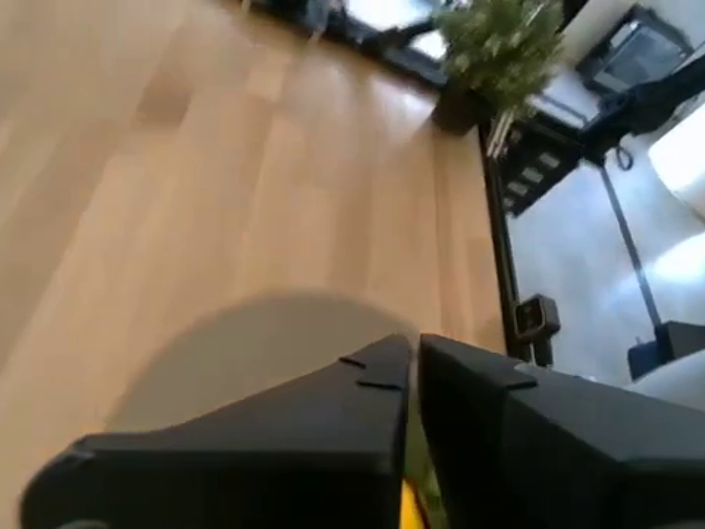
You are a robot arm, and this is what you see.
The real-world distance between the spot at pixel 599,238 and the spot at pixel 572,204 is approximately 22.2 cm.
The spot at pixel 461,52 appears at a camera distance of 63.7 cm.
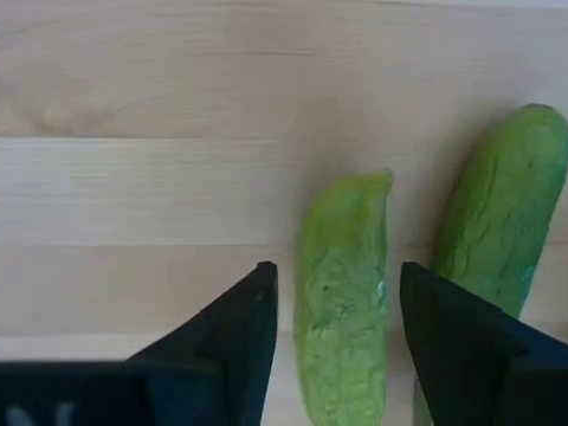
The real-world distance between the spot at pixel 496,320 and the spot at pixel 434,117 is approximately 9.7 cm.
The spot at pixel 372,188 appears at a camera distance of 11.8 cm.
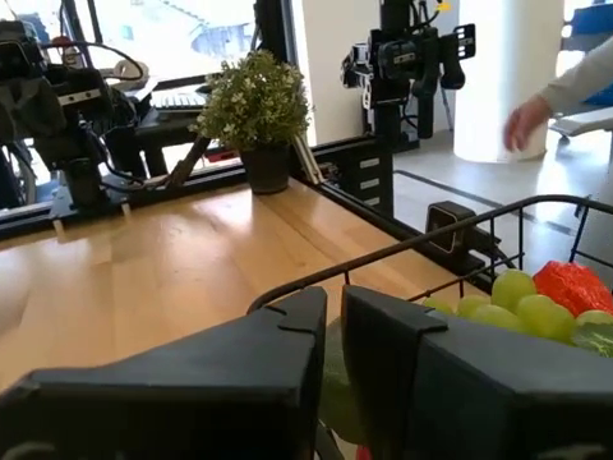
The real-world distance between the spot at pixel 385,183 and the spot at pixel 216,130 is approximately 46.1 cm.
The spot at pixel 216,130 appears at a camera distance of 64.3 cm.
